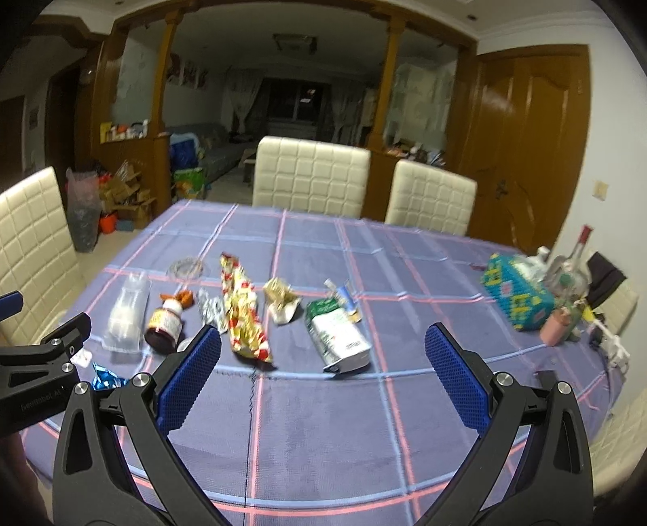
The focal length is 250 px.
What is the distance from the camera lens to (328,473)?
17.9 centimetres

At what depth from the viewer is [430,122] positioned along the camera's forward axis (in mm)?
2092

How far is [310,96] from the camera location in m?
5.031

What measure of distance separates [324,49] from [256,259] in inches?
177.14

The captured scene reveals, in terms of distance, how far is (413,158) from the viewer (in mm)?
2087

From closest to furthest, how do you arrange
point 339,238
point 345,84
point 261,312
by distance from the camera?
1. point 261,312
2. point 339,238
3. point 345,84

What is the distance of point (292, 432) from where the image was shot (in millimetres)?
215

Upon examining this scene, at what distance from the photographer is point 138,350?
9.79 inches

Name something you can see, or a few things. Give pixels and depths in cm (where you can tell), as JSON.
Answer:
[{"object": "crumpled gold wrapper", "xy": [282, 300], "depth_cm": 35.3}, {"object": "red-and-gold wrapper", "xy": [243, 308], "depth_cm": 33.5}, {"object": "turquoise patterned box", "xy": [516, 295], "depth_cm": 42.2}, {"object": "green-and-silver pouch", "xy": [340, 334], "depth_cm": 29.9}, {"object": "pink cup", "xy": [556, 330]}, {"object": "glass bottle", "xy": [570, 271]}]

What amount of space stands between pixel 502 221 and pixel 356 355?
1.698 meters

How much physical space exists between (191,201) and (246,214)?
211 mm

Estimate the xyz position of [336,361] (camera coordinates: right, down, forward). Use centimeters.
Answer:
(1.6, 12.2, 28.1)

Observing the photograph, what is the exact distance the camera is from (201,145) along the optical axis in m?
3.681

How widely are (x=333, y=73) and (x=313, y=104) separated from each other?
0.933m

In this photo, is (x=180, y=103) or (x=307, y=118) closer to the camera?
(x=180, y=103)

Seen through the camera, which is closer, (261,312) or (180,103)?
(261,312)

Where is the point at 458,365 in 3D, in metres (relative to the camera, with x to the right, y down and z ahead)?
(0.055, 0.043, 0.084)

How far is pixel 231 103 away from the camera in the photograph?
4768 mm
